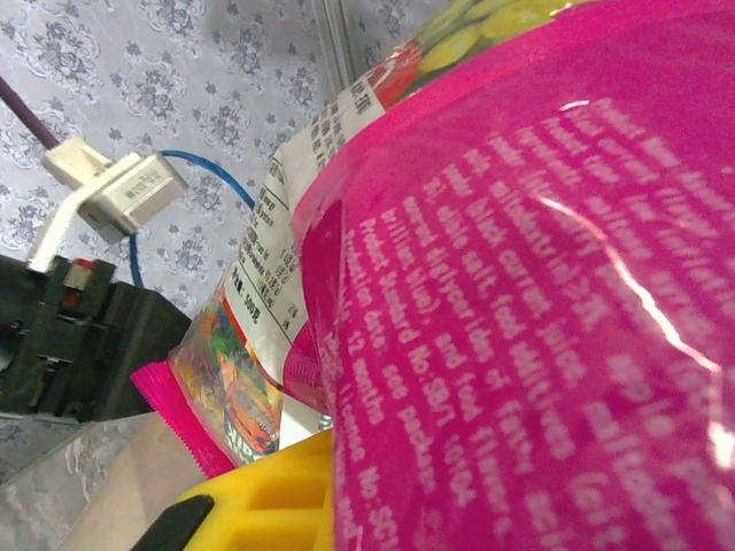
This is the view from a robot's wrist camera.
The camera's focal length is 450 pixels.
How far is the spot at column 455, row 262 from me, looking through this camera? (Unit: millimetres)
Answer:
Its depth is about 57mm.
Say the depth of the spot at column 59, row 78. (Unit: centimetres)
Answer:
Somewhere near 41cm.
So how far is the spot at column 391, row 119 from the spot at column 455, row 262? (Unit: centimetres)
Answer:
My estimate is 3cm.
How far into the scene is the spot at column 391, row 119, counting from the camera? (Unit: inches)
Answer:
3in or so.
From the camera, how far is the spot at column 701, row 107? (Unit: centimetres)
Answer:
The camera is 5cm from the spot at column 701, row 107.
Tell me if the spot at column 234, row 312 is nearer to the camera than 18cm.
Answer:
yes
